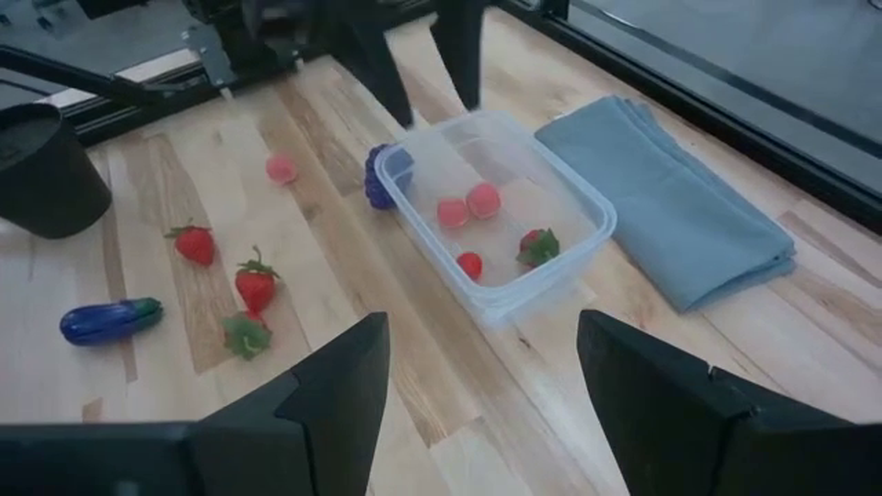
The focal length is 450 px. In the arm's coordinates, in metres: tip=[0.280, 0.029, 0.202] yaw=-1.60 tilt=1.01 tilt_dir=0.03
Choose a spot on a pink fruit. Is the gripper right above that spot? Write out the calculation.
Pink fruit: at (485, 201)
Going straight down, the gripper lands at: (492, 487)
Gap right in the image ≈ 0.008 m
Gap up in the image ≈ 0.233 m
Image right, in the arm's axes = (cos(yaw), sin(yaw)) = (cos(-1.60), sin(-1.60)) = (-0.029, -1.000)
Image up, in the arm's axes = (-sin(yaw), cos(yaw)) = (1.000, -0.029)
Move = gap right · image right + gap up · image up = 0.008 · (-0.029, -1.000) + 0.233 · (1.000, -0.029) = (0.233, -0.015) m
Goal = tip + move = (0.280, 0.029) + (0.233, -0.015) = (0.513, 0.014) m
Distance to move = √(0.233² + (-0.015)²) = 0.233 m
Lined up (within 0.02 m)? 0.233 ≥ 0.02, so no
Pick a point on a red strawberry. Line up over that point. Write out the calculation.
Red strawberry: at (195, 243)
Going straight down, the gripper lands at: (492, 487)
Gap right in the image ≈ -0.263 m
Gap up in the image ≈ 0.203 m
Image right, in the arm's axes = (cos(yaw), sin(yaw)) = (cos(-1.60), sin(-1.60)) = (-0.029, -1.000)
Image up, in the arm's axes = (-sin(yaw), cos(yaw)) = (1.000, -0.029)
Move = gap right · image right + gap up · image up = -0.263 · (-0.029, -1.000) + 0.203 · (1.000, -0.029) = (0.211, 0.257) m
Goal = tip + move = (0.280, 0.029) + (0.211, 0.257) = (0.491, 0.286) m
Distance to move = √(0.211² + 0.257²) = 0.333 m
Lined up to begin with (within 0.02 m)? 0.333 ≥ 0.02, so no
